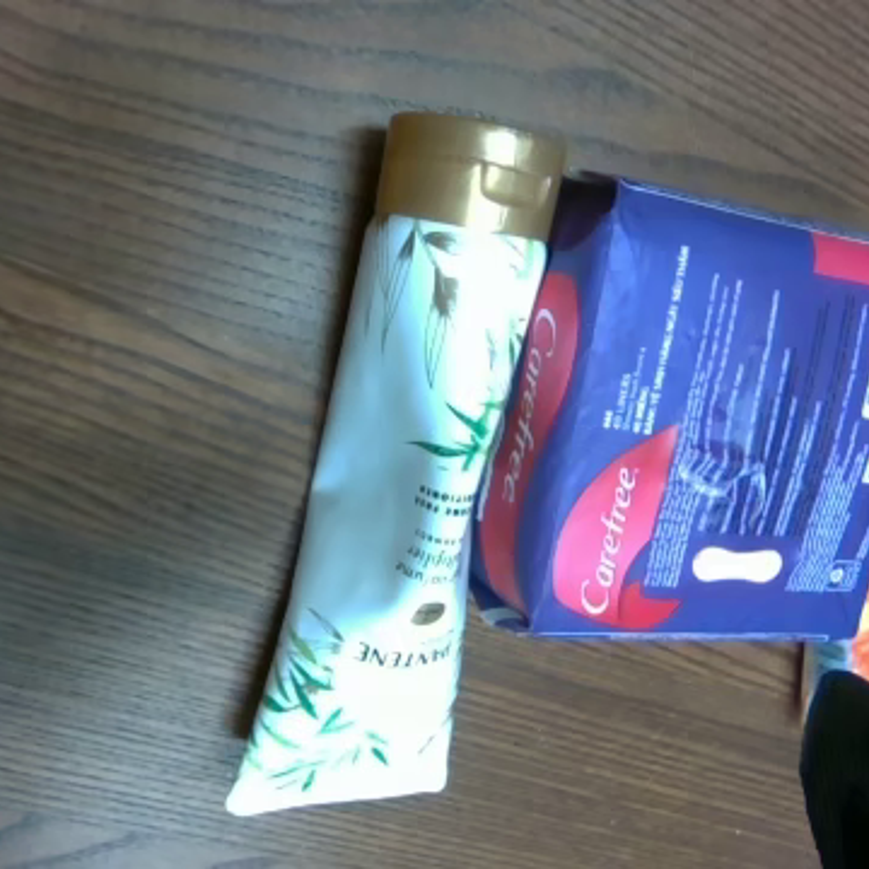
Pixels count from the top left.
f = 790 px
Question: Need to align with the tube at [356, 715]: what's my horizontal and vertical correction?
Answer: left by 0.7 cm; down by 10.1 cm

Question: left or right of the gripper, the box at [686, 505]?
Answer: right

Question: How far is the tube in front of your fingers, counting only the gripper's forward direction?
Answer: approx. 9.8 cm

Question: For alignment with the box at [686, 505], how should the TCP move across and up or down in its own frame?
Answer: right by 8.2 cm; down by 3.7 cm

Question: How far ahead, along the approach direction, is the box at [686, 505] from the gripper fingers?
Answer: approx. 11.0 cm

